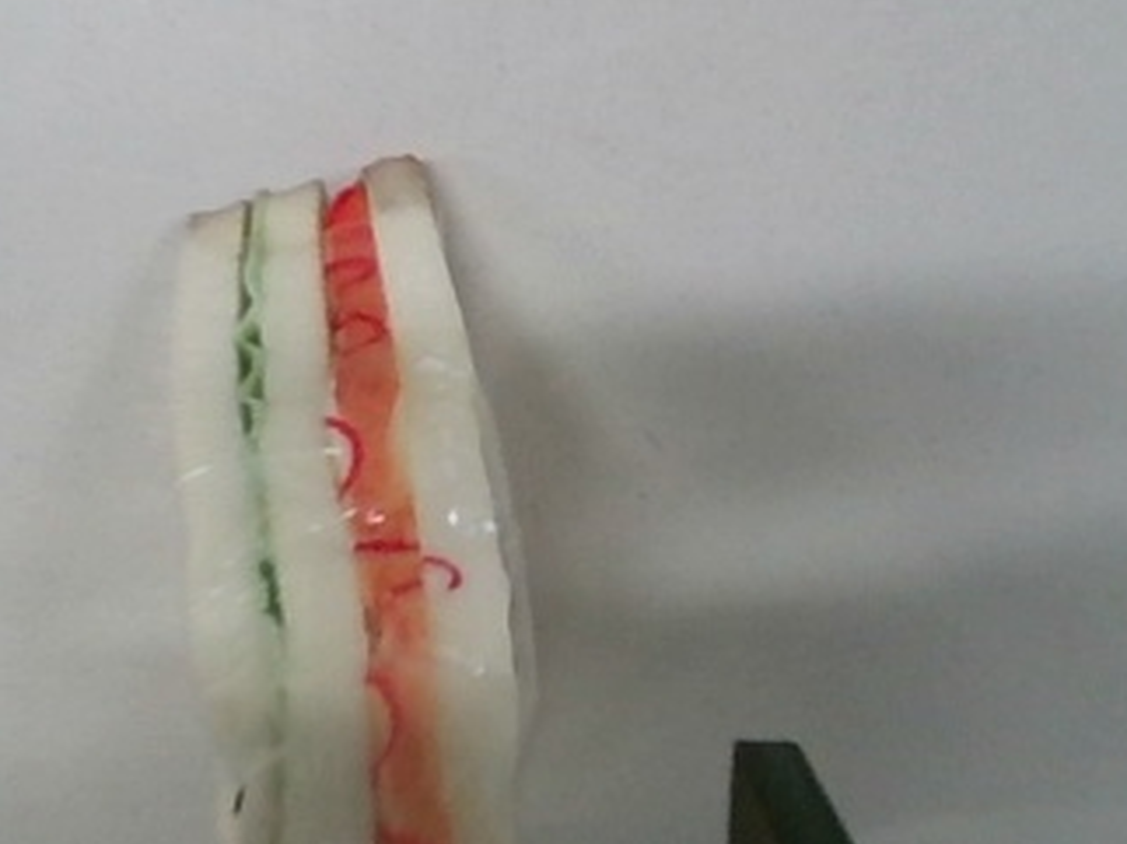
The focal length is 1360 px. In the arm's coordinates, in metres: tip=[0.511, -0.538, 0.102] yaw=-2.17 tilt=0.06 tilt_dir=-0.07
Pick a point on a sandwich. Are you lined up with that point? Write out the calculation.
Sandwich: pixel (358, 642)
Where the gripper would land: (369, 655)
Offset right in the image: about -0.002 m
Offset up in the image: about 0.001 m
Image right, in the arm's axes = (cos(yaw), sin(yaw)) = (cos(-2.17), sin(-2.17)) = (-0.564, -0.826)
Image up, in the arm's axes = (-sin(yaw), cos(yaw)) = (0.826, -0.564)
Move = offset right * image right + offset up * image up = -0.002 * (-0.564, -0.826) + 0.001 * (0.826, -0.564) = (0.002, 0.001) m
Target = tip + move = (0.511, -0.538) + (0.002, 0.001) = (0.513, -0.537) m
Distance to move = sqrt(0.002^2 + 0.001^2) = 0.002 m
Lined up (within 0.02 m)? 0.002 < 0.02, so yes
